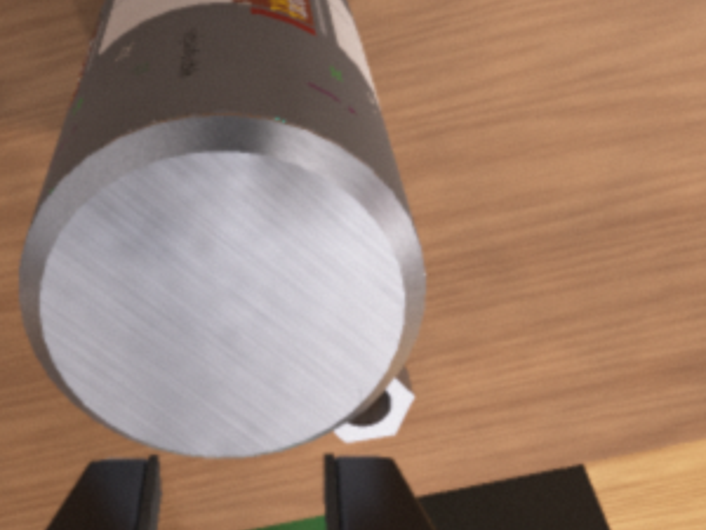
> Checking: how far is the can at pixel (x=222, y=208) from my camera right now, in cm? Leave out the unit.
16
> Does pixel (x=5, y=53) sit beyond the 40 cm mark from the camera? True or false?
false
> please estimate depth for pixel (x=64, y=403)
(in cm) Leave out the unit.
33
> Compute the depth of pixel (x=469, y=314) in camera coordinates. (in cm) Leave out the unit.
33
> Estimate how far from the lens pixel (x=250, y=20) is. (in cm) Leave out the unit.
20
